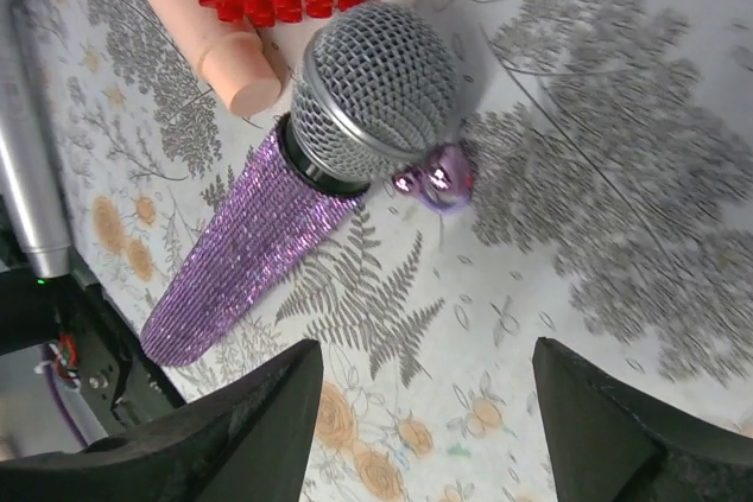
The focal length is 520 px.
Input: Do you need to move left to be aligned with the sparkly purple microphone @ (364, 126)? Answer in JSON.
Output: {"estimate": true}
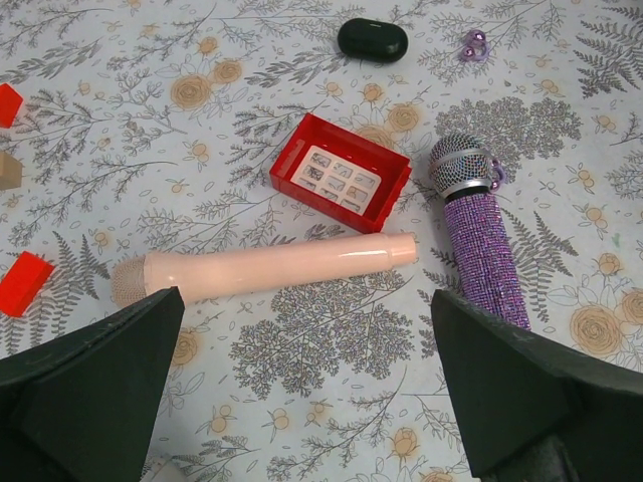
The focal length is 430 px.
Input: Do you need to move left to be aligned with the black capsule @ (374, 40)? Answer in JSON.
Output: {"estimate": false}
